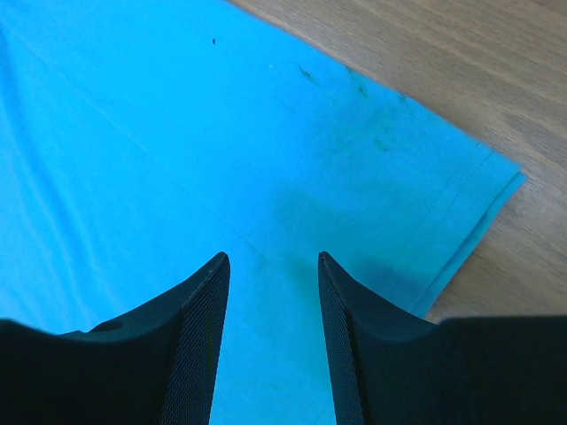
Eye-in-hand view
From the surface at (x=265, y=257), how far is the surface at (x=339, y=187)? Tell me briefly.
distance from the surface at (x=265, y=257) to the surface at (x=339, y=187) is roughly 59mm
More than 100mm between the camera and the surface at (x=308, y=333)? (Y/N)
Y
How far apart are the surface at (x=308, y=333) and the surface at (x=135, y=192) in real space, point to point? Tell me briefly.
The straight-line distance between the surface at (x=308, y=333) and the surface at (x=135, y=192) is 143mm.
Work out how far the surface at (x=135, y=192) is from the camera's viewpoint. Tell me briefly.
The surface at (x=135, y=192) appears at a camera distance of 229mm.
Give me the depth of the surface at (x=192, y=163). Tell me briefly.
From where the picture was taken, the surface at (x=192, y=163) is about 209mm away.
Let me know the depth of the surface at (x=466, y=305). Tell me briefly.
Seen from the camera, the surface at (x=466, y=305) lies at a depth of 164mm.
Depth estimate for the surface at (x=265, y=257), please. Tell me briefly.
In this image, the depth of the surface at (x=265, y=257) is roughly 199mm.
